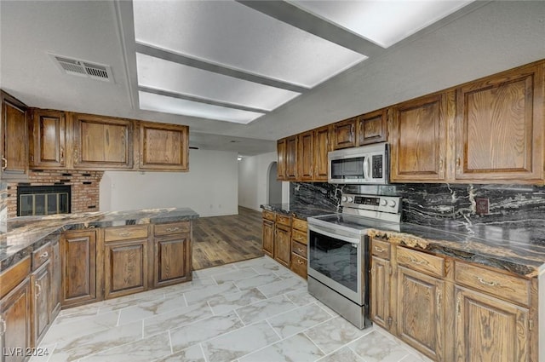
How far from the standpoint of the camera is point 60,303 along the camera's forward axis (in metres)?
2.39

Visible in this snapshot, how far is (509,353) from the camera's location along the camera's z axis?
1372mm

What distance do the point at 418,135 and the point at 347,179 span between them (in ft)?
2.97

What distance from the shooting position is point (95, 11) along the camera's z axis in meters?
1.10

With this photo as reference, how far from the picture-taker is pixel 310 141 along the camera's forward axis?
3.55 metres

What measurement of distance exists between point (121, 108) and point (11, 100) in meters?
0.91

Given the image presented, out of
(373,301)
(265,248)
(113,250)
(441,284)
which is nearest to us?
(441,284)

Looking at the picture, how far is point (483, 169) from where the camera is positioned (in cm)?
176

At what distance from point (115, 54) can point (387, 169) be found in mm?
2537

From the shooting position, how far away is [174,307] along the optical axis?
250 cm

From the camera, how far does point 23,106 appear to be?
97.7 inches

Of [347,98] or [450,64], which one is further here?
[347,98]

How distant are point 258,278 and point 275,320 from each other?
96cm

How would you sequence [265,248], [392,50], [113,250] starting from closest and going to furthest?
[392,50] → [113,250] → [265,248]

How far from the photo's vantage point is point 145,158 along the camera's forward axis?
3.18 metres

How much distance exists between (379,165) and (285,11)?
1864 millimetres

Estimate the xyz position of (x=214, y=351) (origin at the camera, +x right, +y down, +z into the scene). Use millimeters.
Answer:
(-482, 1407, 1863)

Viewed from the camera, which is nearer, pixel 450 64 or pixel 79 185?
pixel 450 64

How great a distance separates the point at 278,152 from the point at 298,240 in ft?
6.21

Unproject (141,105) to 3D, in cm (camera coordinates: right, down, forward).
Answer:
(-154, -89, 266)

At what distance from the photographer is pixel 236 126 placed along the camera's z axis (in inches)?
139

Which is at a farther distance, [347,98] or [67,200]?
[67,200]

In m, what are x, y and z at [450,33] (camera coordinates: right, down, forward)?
(0.97, -0.80, 1.23)
